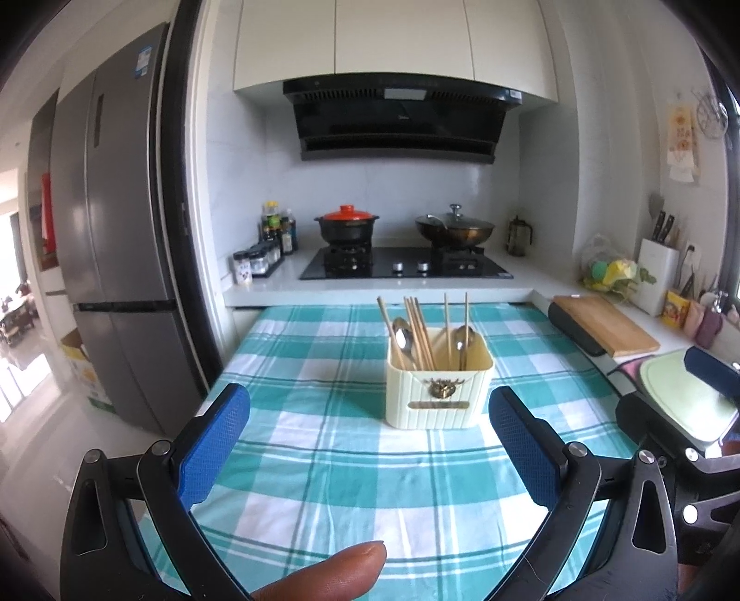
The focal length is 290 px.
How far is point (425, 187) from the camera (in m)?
1.277
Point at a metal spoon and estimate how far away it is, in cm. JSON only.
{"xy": [402, 330], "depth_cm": 48.9}
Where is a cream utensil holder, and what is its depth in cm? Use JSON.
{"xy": [440, 399], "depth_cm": 40.6}
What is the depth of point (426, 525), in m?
0.280
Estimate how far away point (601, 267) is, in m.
0.757
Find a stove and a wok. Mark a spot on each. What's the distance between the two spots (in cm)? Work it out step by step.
Stove: pixel (332, 261), depth ≈ 107.3 cm
Wok: pixel (453, 230), depth ≈ 96.1 cm
Offset across the image ≈ 44.9 cm
Depth offset = 107.3 - 96.1 = 11.2 cm
Distance = sqrt(offset across the image^2 + depth offset^2) = sqrt(44.9^2 + 11.2^2) = 46.3 cm
